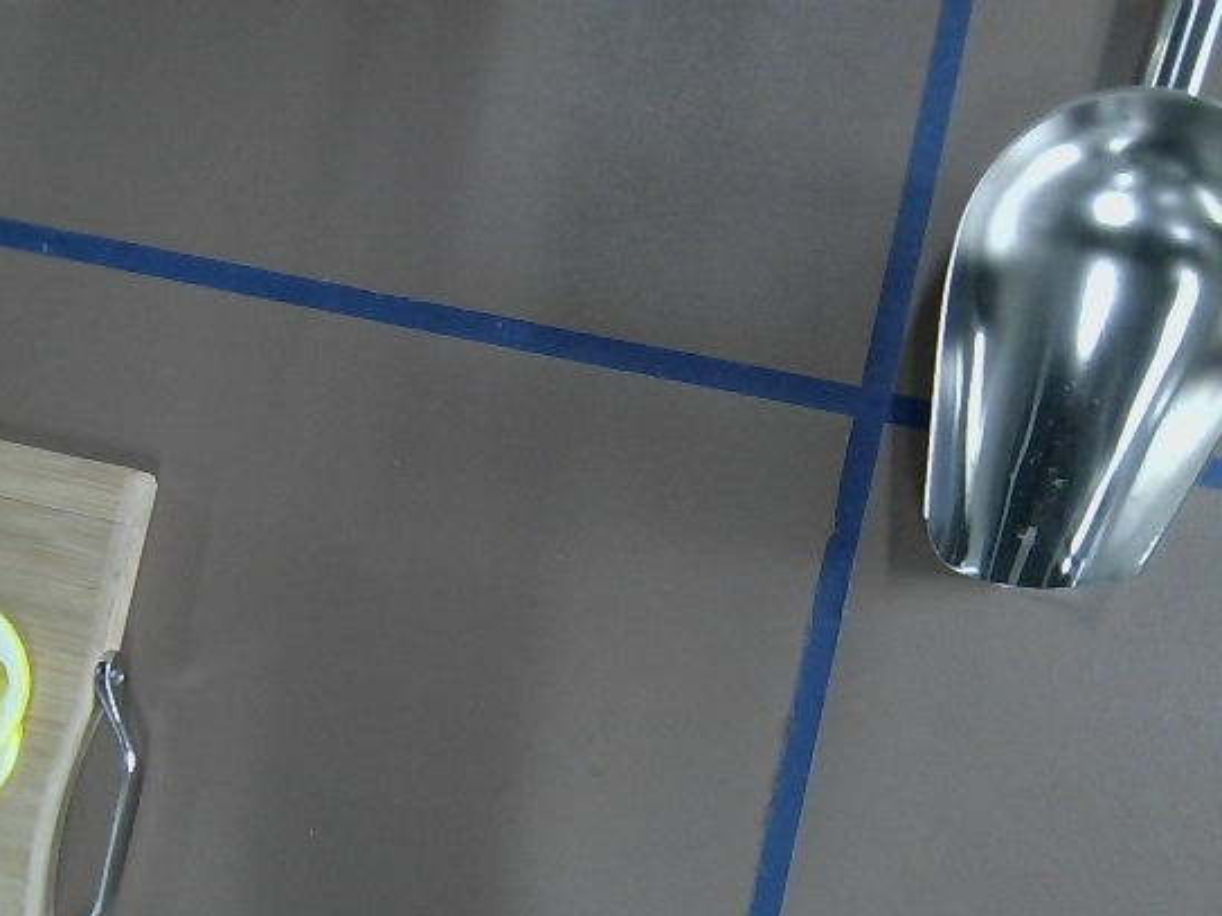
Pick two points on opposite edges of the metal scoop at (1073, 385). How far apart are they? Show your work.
Real span: about 14.3 cm
Opposite edges: (1073, 102), (1073, 584)
Span in pixels = 584 - 102 = 482 px
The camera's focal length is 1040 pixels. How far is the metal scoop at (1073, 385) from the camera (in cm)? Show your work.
Depth = focal length * real span / span in pixels = 1040 * 14.3 / 482 = 30.9 cm
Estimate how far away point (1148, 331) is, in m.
0.307
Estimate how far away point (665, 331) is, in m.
0.349
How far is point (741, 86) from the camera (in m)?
0.350
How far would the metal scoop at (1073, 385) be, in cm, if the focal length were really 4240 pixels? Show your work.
Depth = focal length * real span / span in pixels = 4240 * 14.3 / 482 = 125.8 cm
